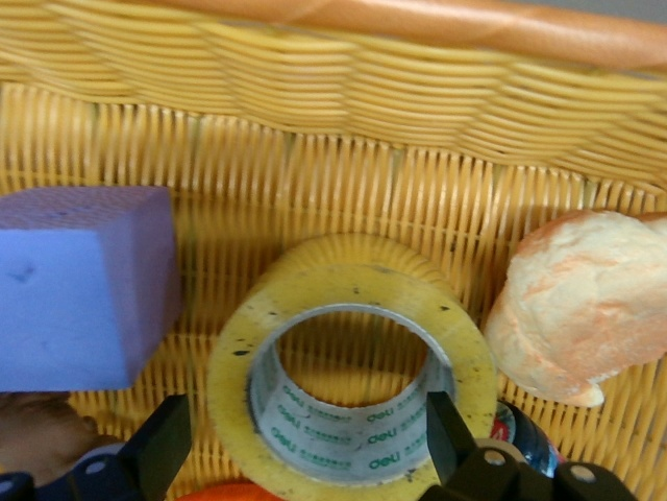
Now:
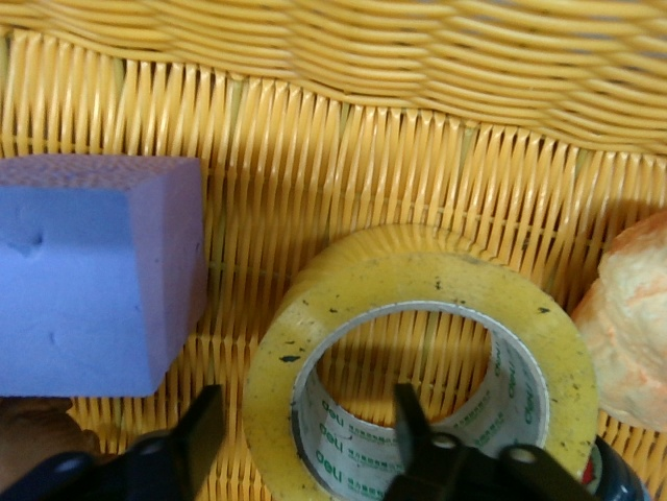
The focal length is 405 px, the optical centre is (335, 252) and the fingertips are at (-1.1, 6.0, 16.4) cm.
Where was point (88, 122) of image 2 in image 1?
[69, 157]
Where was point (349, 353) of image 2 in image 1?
[307, 344]
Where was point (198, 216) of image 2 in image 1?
[168, 235]
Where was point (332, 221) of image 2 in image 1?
[285, 232]
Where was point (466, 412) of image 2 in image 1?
[409, 392]
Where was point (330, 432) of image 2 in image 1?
[289, 412]
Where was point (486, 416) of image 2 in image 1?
[422, 395]
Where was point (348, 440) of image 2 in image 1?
[306, 419]
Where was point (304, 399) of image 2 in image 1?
[262, 385]
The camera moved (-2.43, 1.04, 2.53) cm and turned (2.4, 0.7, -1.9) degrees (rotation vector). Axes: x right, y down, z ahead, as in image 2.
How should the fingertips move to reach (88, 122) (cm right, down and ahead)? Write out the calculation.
In image 1: (69, 157)
Lens distortion: small
Corrected for the turn = (69, 157) rotated by (-2.4, -0.7, 1.9) degrees = (67, 165)
Disparity in y = 165 - 122 = 43 px
Pixels from centre = 165 - 252 = -87 px
Depth = (focal length * move down - pixels from centre * move ahead) / disparity = (405 * 1.04 - (-87) * 2.53) / 43 = (421.2 - (-220.11)) / 43 = 641.31 / 43 = 14.9 cm
Right of the camera = (x - centre x) * depth / focal length = (88 - 335) * 14.9 / 405 = -9.1 cm
Down from the camera = (y - centre y) * depth / focal length = (122 - 252) * 14.9 / 405 = -4.8 cm
From the fingertips = (right, down, depth) - fingertips = (-9.1, -4.8, 14.9) - (-1.1, 6.0, 16.4) = (-8.0, -10.8, -1.5) cm
Between the fingers? no
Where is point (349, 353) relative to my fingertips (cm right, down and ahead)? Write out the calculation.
In image 1: (307, 344)
Lens distortion: small
Corrected for the turn = (307, 344) rotated by (-2.4, -0.7, 1.9) degrees = (298, 361)
Disparity in x = 298 - 349 = -51 px
Pixels from centre = 298 - 335 = -37 px
Depth = (focal length * move right - pixels from centre * move ahead) / disparity = (405 * (-2.43) - (-37) * 2.53) / (-51) = (-984.15 - (-93.61)) / (-51) = -890.54 / (-51) = 17.5 cm
Right of the camera = (x - centre x) * depth / focal length = (349 - 335) * 17.5 / 405 = 0.6 cm
Down from the camera = (y - centre y) * depth / focal length = (353 - 252) * 17.5 / 405 = 4.4 cm
From the fingertips = (right, down, depth) - fingertips = (0.6, 4.4, 17.5) - (-1.1, 6.0, 16.4) = (1.7, -1.6, 1.1) cm
Between the fingers? maybe
